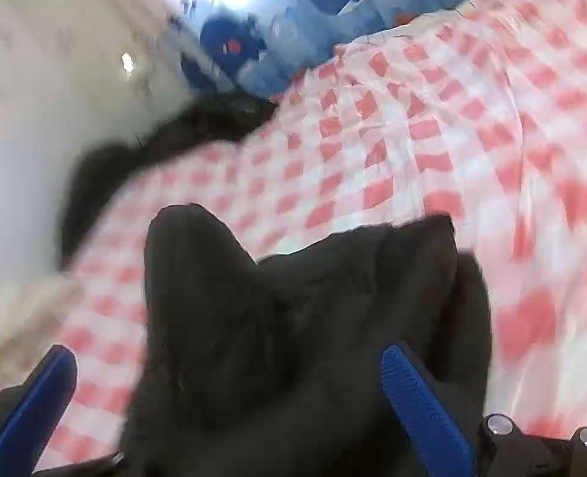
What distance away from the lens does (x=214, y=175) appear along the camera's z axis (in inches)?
38.78

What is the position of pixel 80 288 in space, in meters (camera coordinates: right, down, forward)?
(-0.483, 0.116, 0.753)

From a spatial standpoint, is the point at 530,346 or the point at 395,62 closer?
the point at 530,346

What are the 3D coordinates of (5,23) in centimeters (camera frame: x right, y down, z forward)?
(-110.0, -89.1, 98.0)

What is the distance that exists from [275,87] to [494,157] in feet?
2.829

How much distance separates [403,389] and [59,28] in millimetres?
1605

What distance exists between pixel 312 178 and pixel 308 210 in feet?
0.316

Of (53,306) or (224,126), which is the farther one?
(224,126)

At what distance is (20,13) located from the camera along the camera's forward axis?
40.14 inches

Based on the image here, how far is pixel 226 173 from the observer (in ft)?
3.231

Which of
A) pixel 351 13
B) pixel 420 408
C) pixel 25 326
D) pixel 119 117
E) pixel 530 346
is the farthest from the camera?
pixel 119 117

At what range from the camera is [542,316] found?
0.845 feet

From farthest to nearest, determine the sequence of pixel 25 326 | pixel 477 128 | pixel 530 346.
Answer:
pixel 25 326
pixel 477 128
pixel 530 346

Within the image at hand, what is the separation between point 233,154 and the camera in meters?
1.040

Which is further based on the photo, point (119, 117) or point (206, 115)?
point (119, 117)

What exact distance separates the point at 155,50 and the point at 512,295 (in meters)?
1.312

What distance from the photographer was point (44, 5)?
1011 millimetres

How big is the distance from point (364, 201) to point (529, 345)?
1.162 feet

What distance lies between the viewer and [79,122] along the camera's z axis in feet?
3.969

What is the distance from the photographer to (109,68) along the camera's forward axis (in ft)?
3.980

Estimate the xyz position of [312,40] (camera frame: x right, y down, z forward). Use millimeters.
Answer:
(78, -586, 1014)

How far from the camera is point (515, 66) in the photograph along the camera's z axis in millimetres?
490

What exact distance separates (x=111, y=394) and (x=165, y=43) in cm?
105.2
